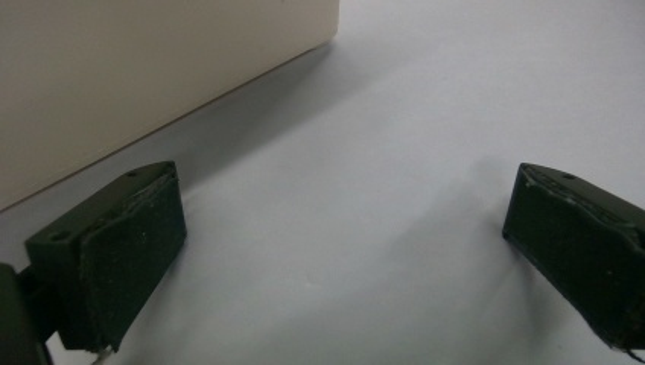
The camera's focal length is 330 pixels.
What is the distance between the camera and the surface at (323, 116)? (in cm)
Around 11 cm.
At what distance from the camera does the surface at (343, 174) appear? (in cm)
Its depth is about 10 cm.
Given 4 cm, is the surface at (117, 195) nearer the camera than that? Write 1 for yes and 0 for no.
0
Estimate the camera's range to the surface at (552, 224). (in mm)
It's roughly 68 mm from the lens.
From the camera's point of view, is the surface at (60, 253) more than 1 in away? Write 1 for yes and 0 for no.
1
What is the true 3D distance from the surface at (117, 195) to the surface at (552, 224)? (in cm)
Around 9 cm.
